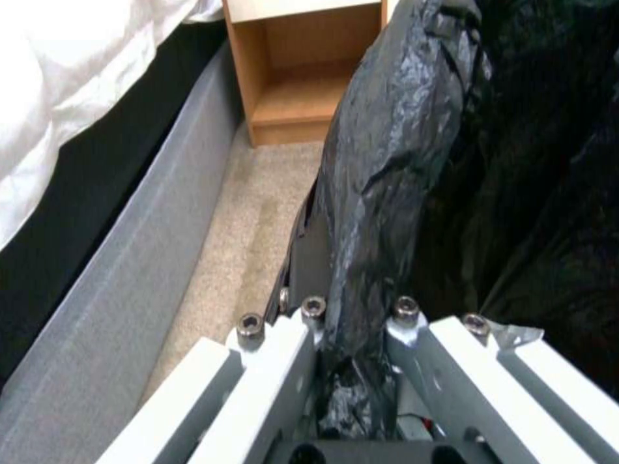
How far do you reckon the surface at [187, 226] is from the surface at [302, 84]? 55 cm
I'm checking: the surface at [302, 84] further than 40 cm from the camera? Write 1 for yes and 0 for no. 1
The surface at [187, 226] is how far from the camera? 70 cm
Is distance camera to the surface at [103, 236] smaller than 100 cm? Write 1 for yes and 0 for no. 1
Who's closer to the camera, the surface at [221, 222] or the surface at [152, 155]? the surface at [152, 155]
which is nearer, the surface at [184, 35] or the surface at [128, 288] the surface at [128, 288]
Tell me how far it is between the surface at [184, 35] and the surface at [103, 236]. 45 cm
